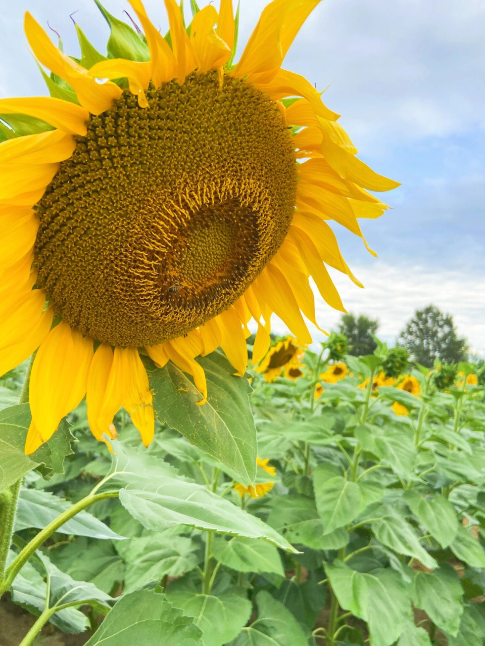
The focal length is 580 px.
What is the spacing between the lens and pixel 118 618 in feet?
3.39

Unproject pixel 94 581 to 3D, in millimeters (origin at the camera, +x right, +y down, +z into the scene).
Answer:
(-739, 1294, 2885)

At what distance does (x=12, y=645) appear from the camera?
129 inches

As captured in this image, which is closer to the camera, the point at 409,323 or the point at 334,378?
the point at 334,378

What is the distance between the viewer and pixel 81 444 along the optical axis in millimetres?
3901

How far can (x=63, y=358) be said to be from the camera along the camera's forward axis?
899 mm

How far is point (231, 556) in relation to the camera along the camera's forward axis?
2582 mm

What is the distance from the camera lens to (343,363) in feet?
18.8

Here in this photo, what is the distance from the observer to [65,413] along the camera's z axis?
2.89 feet

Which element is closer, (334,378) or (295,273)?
(295,273)

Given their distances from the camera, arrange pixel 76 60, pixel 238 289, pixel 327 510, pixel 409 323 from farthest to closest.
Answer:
pixel 409 323
pixel 327 510
pixel 238 289
pixel 76 60

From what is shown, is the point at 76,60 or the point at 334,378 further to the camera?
the point at 334,378

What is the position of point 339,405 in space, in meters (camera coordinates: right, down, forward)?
(0.72, 0.62, 4.33)

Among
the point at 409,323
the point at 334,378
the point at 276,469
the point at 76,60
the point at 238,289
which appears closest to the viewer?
the point at 76,60

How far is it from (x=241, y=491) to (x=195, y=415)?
7.87ft

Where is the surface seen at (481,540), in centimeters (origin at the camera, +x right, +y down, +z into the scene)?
(175, 159, 425)

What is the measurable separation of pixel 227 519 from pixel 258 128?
652 millimetres

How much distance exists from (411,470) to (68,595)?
6.16ft

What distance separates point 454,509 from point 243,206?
9.50 ft

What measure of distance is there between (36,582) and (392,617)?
1.61m

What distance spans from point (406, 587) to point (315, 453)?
1052mm

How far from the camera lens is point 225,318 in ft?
3.45

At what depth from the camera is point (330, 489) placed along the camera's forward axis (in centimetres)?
287
